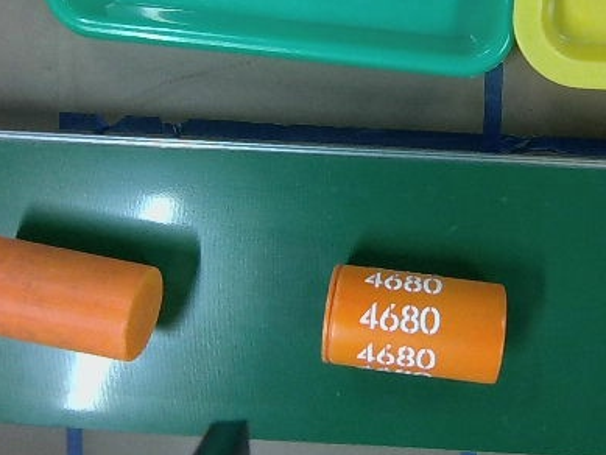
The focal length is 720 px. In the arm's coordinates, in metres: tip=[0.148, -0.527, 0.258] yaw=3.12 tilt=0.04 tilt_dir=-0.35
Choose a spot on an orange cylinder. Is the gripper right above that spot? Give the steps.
Orange cylinder: at (31, 292)
Going straight down, the gripper lands at: (451, 253)
Offset right in the picture ≈ -0.188 m
Offset up in the picture ≈ -0.008 m
Picture right, in the arm's axes = (cos(yaw), sin(yaw)) = (cos(3.12), sin(3.12)) = (-1.000, 0.022)
Picture up, in the arm's axes = (-sin(yaw), cos(yaw)) = (-0.022, -1.000)
Move = offset right · picture right + offset up · picture up = -0.188 · (-1.000, 0.022) + (-0.008) · (-0.022, -1.000) = (0.188, 0.004) m
New position = tip + move = (0.148, -0.527) + (0.188, 0.004) = (0.336, -0.523) m
Length of the move = √(0.188² + 0.004²) = 0.188 m
Lined up (within 0.02 m)? 0.188 ≥ 0.02, so no
